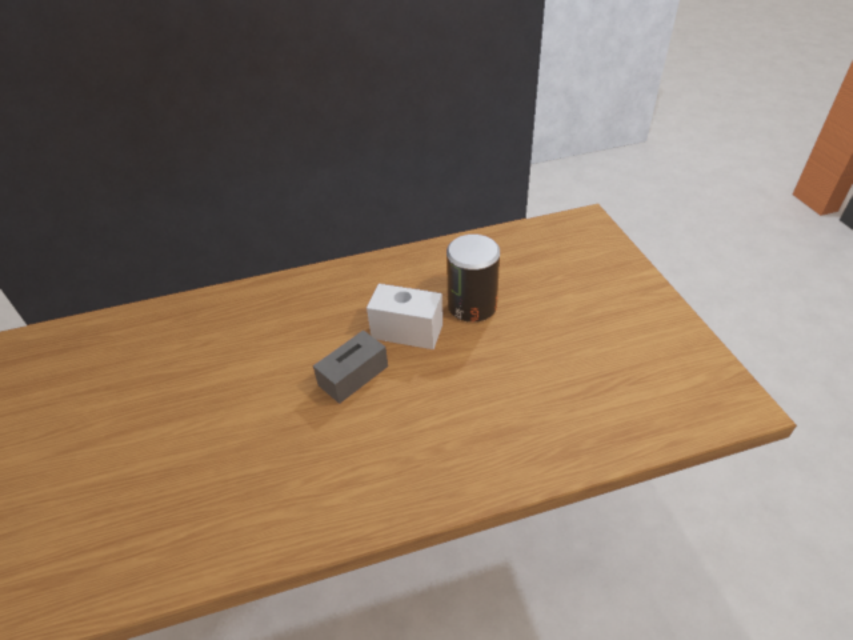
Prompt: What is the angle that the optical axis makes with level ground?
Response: about 45°

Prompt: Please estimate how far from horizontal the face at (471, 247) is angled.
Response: about 0°

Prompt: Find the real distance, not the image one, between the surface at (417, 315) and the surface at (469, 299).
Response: about 3.3 in

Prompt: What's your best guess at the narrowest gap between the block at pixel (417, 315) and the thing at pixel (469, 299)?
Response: about 0.8 in

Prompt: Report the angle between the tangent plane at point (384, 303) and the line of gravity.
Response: about 88°

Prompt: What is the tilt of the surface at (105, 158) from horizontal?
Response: about 90°

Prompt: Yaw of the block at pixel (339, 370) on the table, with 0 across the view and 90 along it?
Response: about 45°

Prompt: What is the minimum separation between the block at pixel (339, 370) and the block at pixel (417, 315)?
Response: about 0.9 in

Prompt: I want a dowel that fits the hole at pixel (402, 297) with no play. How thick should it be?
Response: about 1.0 in

